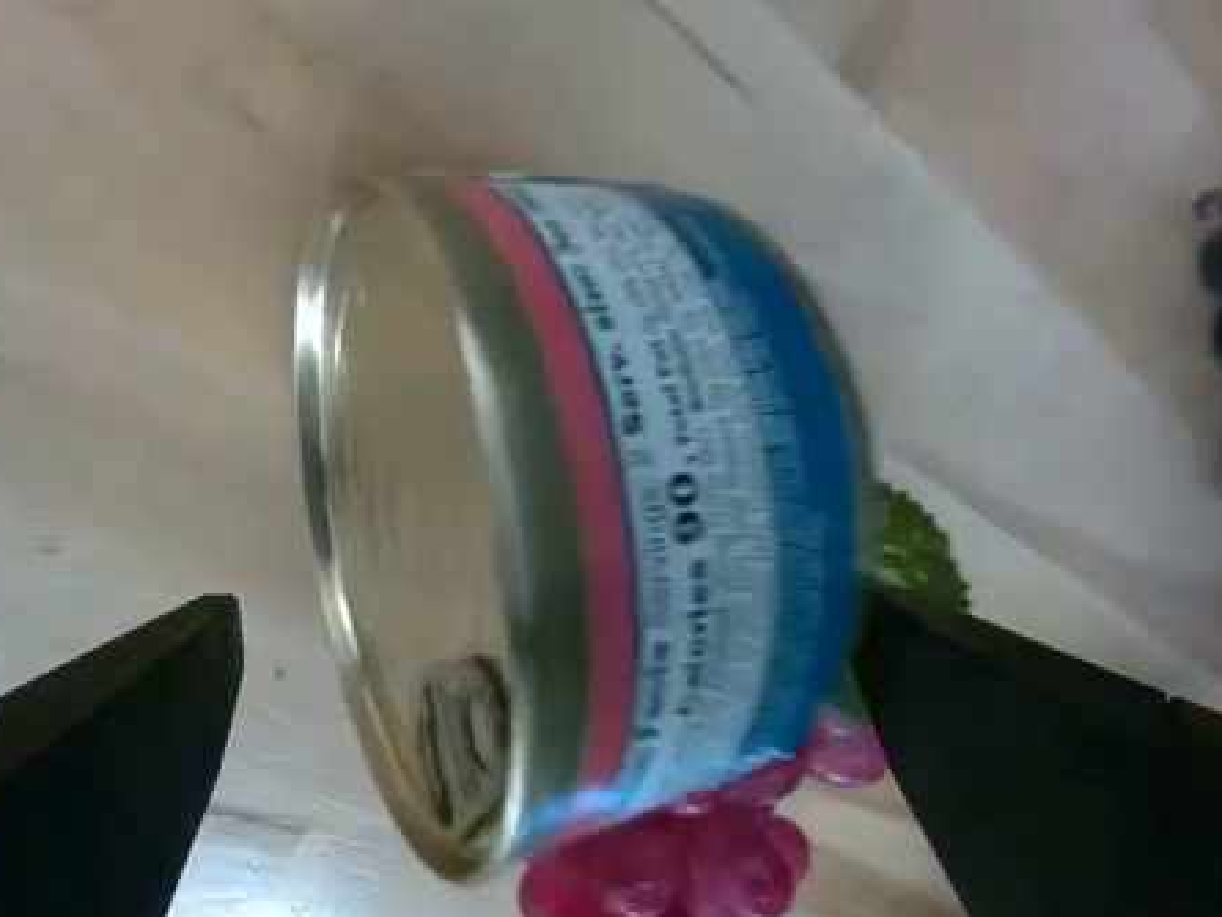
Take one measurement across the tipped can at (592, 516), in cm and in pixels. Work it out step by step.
Real size ≈ 6.7 cm
Edges: (543, 179), (637, 815)
Apparent size = √((637 − 543)² + (815 − 179)²) = 643 px
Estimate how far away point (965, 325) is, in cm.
18.4
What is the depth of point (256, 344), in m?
0.140
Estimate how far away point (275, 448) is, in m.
0.149
